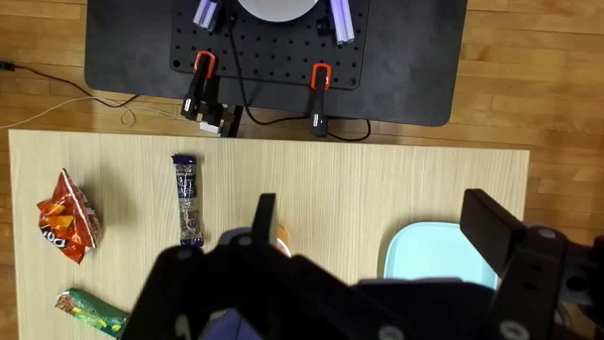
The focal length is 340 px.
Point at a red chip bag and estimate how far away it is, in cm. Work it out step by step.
Pixel: (68, 219)
Edges: (49, 198), (96, 242)
Span in pixels = √((96 - 49)² + (242 - 198)²) = 64 px
Actual span ≈ 10.7 cm
Distance from the camera = focal length × actual span / span in pixels = 340 × 10.7 / 64 = 56.8 cm
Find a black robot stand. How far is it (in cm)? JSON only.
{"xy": [406, 71], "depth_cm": 54.5}
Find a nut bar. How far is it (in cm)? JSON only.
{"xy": [188, 198], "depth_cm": 59.0}
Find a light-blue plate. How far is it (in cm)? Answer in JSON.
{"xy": [424, 250], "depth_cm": 60.3}
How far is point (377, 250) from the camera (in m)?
0.608
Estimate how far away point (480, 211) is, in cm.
13.9
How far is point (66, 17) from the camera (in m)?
1.315
